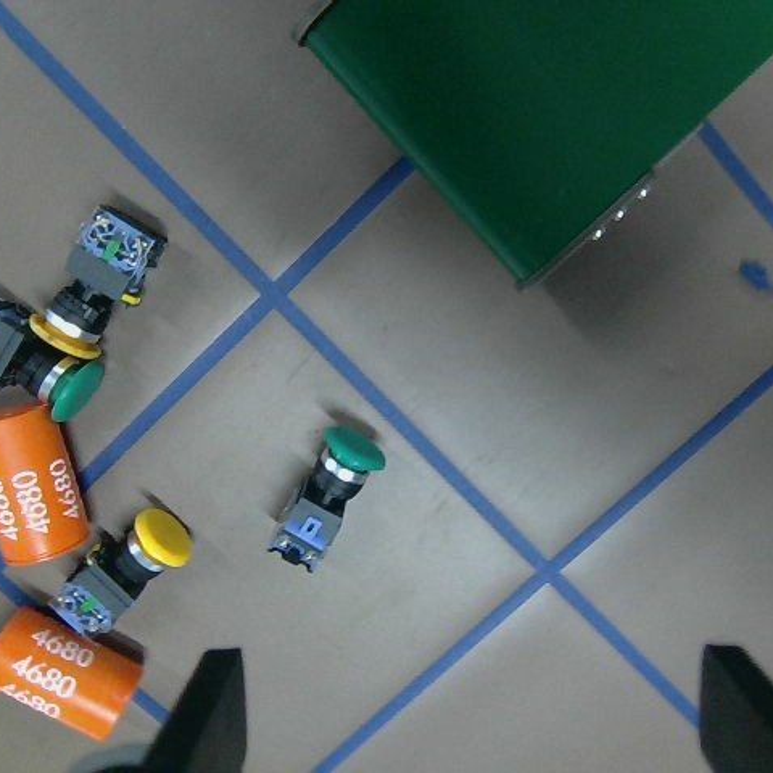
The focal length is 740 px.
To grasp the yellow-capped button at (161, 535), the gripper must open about 3.8 cm.
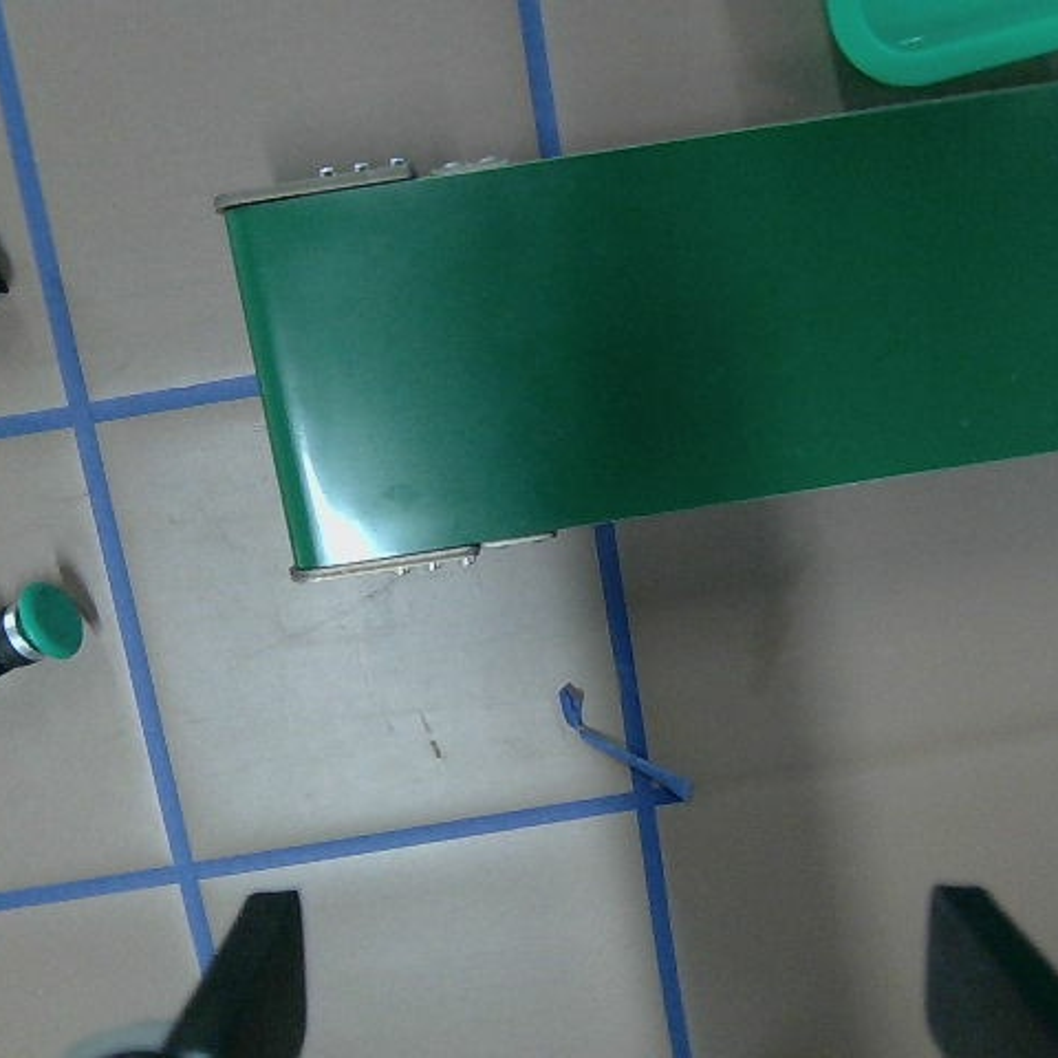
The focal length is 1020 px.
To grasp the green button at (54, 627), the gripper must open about 3.6 cm.
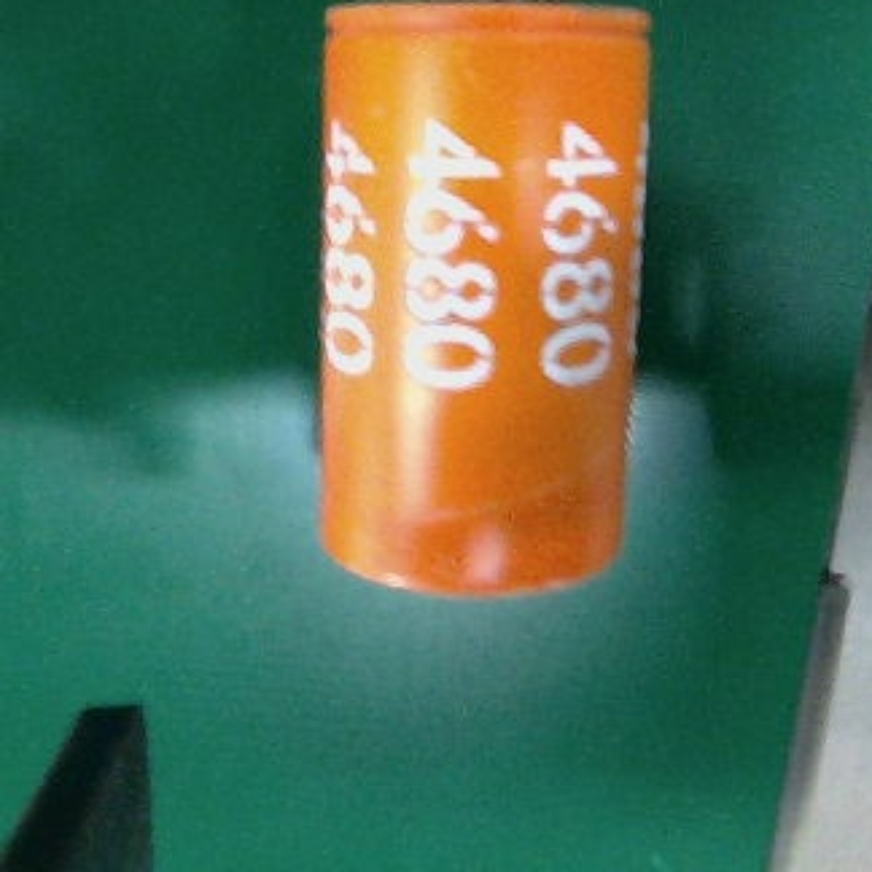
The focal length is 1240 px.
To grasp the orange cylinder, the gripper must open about 4.4 cm.
